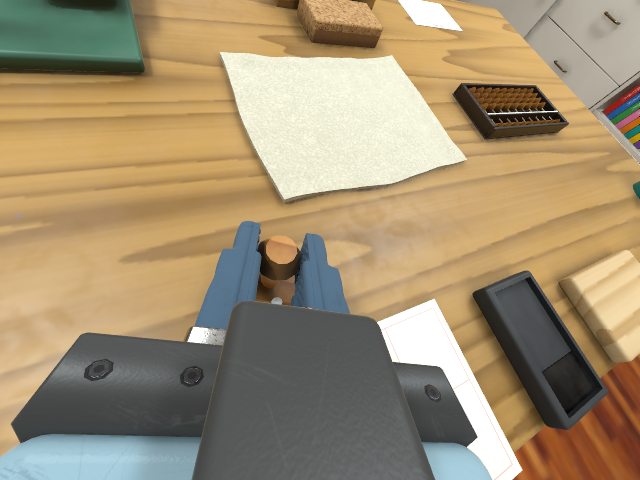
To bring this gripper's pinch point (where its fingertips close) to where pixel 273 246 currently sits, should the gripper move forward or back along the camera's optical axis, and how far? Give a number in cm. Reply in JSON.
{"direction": "back", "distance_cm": 1.9}

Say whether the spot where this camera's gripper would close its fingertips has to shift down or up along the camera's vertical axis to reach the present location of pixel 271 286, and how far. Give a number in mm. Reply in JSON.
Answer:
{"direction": "down", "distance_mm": 25}

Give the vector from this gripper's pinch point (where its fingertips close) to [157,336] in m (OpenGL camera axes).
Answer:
(-0.082, -0.058, -0.022)

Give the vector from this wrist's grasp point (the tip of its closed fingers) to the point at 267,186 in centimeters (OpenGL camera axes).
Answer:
(-2.5, 5.4, -9.7)

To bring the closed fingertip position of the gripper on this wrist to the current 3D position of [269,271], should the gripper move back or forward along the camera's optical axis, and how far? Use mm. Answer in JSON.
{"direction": "back", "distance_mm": 18}

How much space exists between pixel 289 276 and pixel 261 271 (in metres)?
0.015

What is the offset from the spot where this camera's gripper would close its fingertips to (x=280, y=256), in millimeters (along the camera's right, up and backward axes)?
(4, -3, 21)

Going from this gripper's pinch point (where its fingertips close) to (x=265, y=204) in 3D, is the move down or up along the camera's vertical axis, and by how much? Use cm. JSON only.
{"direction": "up", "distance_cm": 3.6}

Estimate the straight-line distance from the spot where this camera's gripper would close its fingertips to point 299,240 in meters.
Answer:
0.083

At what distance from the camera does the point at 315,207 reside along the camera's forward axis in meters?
0.259

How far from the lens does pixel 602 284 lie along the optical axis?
0.997 feet

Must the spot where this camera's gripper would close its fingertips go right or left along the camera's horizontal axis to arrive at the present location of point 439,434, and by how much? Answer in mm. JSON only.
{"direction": "right", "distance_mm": 52}

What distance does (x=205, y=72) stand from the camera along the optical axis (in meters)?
0.294

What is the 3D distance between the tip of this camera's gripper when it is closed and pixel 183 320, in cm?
9.1

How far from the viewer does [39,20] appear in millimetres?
241

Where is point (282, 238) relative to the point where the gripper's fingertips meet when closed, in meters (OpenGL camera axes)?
(0.004, 0.006, 0.016)

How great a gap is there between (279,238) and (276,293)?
0.051m

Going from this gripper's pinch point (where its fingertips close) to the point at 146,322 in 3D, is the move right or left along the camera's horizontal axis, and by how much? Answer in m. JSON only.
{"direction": "left", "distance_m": 0.090}

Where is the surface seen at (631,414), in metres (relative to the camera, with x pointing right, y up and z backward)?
(1.312, -0.735, -1.155)
